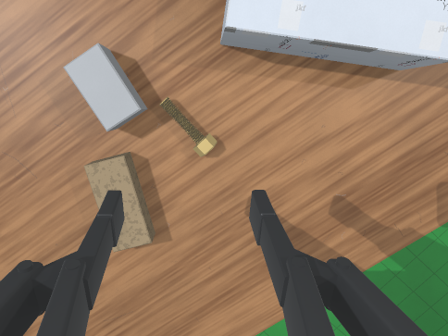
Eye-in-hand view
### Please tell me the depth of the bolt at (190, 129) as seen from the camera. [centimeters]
24.8 centimetres

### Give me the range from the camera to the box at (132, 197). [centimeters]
24.4 centimetres

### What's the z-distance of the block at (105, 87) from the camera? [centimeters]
22.0 centimetres

